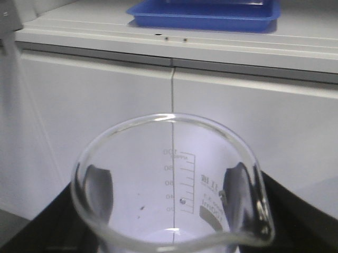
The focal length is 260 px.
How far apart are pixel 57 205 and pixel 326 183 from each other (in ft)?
1.998

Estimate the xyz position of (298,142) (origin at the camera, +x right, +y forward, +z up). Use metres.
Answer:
(0.258, 0.526, -0.048)

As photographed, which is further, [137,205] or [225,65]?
[225,65]

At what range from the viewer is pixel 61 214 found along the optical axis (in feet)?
0.253

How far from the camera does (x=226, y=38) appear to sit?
20.70 inches

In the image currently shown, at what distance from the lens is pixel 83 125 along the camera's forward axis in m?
0.721

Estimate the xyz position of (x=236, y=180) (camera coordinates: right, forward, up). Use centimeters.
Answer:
(2.5, 10.1, -2.4)

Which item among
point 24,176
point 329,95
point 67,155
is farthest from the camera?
point 24,176

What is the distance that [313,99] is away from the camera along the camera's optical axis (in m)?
0.474

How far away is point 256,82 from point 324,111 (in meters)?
0.130

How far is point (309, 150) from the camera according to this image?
0.528 meters

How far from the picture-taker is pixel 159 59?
0.547 metres

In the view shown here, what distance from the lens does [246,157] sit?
0.325 feet

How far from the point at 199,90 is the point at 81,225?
1.577ft

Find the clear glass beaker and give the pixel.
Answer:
[171,184]

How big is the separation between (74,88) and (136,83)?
0.604 feet

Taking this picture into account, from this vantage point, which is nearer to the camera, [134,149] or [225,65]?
[134,149]

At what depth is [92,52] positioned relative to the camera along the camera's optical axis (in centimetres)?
60.2
